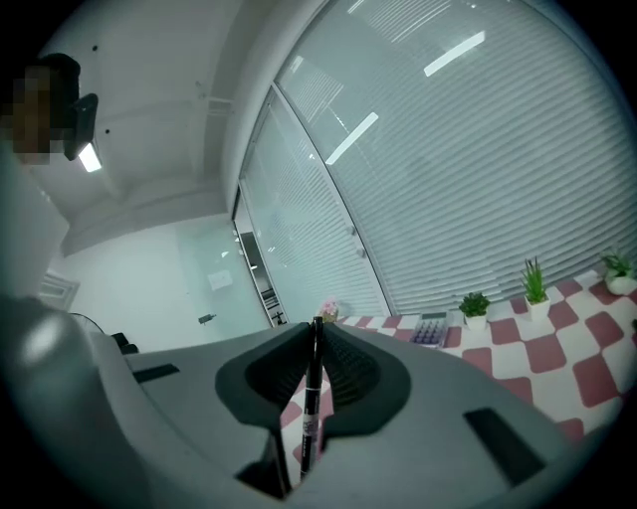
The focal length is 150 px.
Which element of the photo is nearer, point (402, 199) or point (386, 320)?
point (402, 199)

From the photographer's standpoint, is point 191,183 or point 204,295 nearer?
point 204,295

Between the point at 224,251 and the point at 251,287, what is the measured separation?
0.66 meters

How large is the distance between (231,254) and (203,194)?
1205 mm

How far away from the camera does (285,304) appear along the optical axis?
4.179ft

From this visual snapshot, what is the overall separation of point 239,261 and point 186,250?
0.77 metres

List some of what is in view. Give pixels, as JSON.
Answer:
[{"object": "pen", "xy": [312, 397]}]

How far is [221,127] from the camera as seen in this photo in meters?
1.57

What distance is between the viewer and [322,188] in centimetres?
65.1

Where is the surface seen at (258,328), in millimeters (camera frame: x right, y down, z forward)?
(-831, 1061, 1840)

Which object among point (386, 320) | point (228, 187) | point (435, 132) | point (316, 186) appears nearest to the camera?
point (435, 132)

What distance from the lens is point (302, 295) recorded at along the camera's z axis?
1019 millimetres

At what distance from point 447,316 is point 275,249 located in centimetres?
111.9

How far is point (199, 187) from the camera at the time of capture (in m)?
2.03

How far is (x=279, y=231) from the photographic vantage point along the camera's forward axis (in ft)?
3.44

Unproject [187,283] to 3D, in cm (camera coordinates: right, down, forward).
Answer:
(-167.7, 41.8, 153.4)

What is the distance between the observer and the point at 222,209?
7.078 ft

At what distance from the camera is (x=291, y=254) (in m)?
1.00
